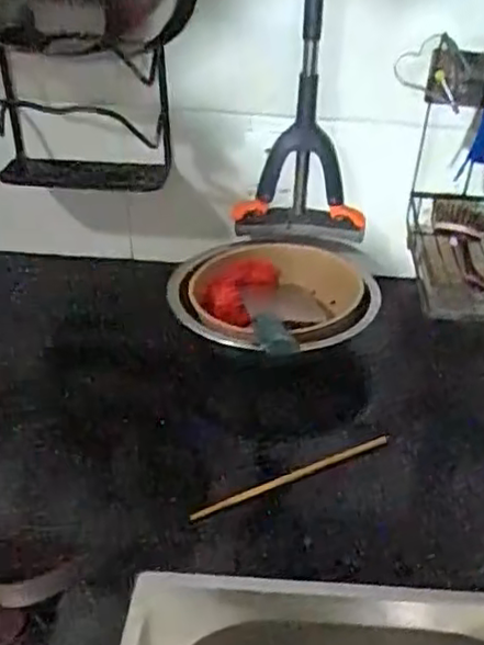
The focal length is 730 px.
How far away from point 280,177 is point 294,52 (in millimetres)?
158

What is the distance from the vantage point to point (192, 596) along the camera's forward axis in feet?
2.045

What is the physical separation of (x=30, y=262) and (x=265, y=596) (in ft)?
2.256

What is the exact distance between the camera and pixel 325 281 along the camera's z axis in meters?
0.991

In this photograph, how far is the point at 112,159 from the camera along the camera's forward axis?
1.035 meters

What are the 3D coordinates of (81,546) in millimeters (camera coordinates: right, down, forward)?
(-222, 312, 1011)

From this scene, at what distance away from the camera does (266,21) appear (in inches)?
34.21

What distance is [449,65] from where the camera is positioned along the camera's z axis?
2.941ft

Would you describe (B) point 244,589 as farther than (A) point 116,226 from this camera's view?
No

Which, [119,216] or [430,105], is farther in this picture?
[119,216]

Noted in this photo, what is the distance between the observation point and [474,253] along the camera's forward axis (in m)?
0.960

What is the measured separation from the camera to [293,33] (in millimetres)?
877

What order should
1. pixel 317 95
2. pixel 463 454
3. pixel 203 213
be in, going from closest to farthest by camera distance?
pixel 463 454 < pixel 317 95 < pixel 203 213

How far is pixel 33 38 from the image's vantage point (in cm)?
83.0

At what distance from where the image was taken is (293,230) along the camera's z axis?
3.318ft

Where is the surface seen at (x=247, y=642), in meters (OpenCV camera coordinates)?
(0.005, 0.277, 0.616)

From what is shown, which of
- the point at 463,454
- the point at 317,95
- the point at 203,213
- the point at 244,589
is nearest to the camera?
the point at 244,589

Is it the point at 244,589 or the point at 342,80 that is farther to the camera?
the point at 342,80

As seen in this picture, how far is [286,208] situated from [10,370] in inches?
16.93

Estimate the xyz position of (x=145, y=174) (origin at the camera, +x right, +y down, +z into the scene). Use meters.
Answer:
(-0.135, -0.207, 1.052)

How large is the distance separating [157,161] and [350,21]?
31.8cm

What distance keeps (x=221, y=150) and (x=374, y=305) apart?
0.299 m

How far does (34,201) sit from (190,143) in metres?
0.239
